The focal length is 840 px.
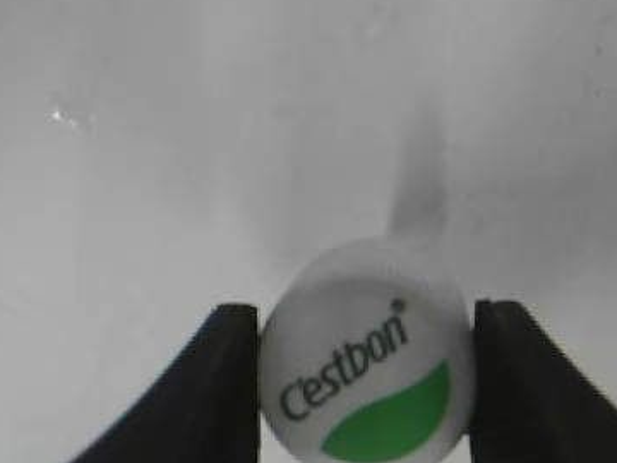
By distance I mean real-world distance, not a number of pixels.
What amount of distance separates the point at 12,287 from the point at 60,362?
19mm

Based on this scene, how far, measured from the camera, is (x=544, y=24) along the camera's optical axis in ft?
0.47

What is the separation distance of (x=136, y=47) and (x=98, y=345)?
65 mm

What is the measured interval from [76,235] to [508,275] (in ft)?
0.28

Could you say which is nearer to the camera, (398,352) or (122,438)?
(122,438)

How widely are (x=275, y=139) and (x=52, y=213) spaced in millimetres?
49

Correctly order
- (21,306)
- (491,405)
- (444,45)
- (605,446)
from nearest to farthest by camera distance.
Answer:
(605,446) < (491,405) < (444,45) < (21,306)

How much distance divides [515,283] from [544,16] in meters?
0.05

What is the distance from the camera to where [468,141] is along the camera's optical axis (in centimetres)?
15.4

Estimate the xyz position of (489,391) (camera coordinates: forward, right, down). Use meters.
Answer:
(0.106, 0.023, 0.020)

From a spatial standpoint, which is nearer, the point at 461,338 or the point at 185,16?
the point at 461,338

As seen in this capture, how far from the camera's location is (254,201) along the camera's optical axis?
166 mm

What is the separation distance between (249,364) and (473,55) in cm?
7.2

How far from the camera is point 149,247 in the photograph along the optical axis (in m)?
0.17

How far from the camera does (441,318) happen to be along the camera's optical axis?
4.42 inches

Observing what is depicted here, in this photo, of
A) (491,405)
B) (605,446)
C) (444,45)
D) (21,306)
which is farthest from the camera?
(21,306)

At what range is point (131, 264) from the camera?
17.6cm

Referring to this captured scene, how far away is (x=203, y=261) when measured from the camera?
173 mm

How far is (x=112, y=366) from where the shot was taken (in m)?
0.18

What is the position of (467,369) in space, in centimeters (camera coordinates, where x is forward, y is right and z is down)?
(11.4, 2.2, 1.9)

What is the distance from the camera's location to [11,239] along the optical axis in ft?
0.58

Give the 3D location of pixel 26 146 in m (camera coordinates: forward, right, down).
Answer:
(0.170, -0.055, -0.017)

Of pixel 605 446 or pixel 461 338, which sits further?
pixel 461 338
